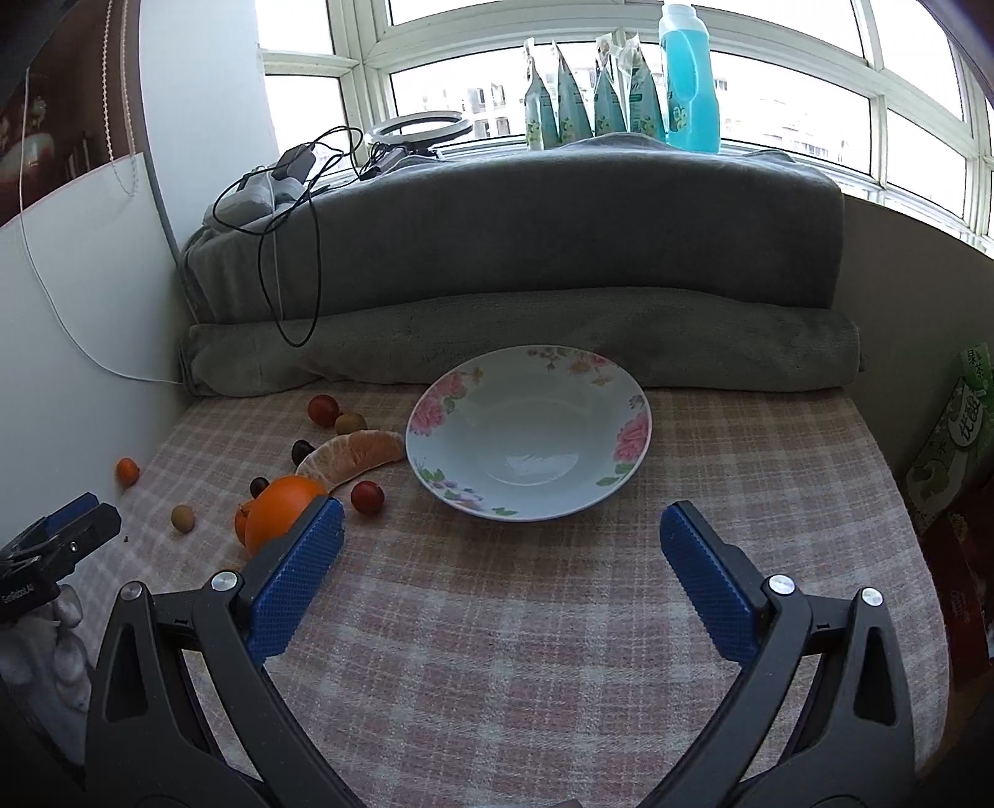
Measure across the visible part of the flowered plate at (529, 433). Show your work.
Real size ≈ 17.4 cm
Edges: (406, 433), (650, 433)
Size in pixels = 650 - 406 = 244 px
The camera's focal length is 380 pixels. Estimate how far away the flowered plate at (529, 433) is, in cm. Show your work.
Distance = focal length · real size / size in pixels = 380 · 17.4 / 244 = 27.1 cm
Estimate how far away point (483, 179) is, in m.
0.292
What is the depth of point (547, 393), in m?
0.322
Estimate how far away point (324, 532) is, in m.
0.092
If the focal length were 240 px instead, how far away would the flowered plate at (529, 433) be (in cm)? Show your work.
Distance = focal length · real size / size in pixels = 240 · 17.4 / 244 = 17.1 cm
